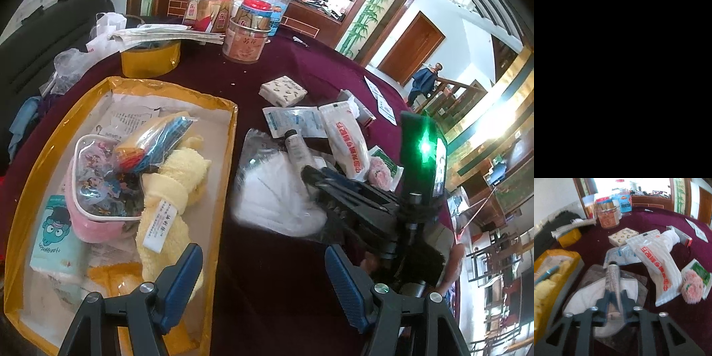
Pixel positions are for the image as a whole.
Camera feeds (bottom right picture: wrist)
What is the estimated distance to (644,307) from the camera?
118 millimetres

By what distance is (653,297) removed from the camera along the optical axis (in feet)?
0.416

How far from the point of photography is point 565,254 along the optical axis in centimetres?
19.7

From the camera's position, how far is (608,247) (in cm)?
22.8

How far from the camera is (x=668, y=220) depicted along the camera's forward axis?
336mm

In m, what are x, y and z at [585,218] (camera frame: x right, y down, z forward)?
(-0.731, -1.002, 1.385)

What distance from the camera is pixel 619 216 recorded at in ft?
1.170

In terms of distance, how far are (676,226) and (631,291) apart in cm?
35.2

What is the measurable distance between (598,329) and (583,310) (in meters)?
0.043

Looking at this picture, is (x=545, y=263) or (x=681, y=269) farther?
(x=545, y=263)

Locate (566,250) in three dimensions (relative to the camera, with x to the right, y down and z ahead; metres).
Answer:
(-0.217, -0.069, 0.268)

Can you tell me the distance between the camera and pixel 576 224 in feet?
0.848

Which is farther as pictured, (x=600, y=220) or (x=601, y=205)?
(x=600, y=220)

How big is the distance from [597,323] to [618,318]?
51mm

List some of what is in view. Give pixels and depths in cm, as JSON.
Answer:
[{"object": "tube", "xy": [612, 276], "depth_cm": 13.7}, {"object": "bagged mask", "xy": [591, 294], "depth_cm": 14.0}]

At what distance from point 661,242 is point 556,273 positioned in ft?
0.748

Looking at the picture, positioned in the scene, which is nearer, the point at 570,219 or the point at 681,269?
the point at 681,269

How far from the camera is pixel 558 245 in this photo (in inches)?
12.01
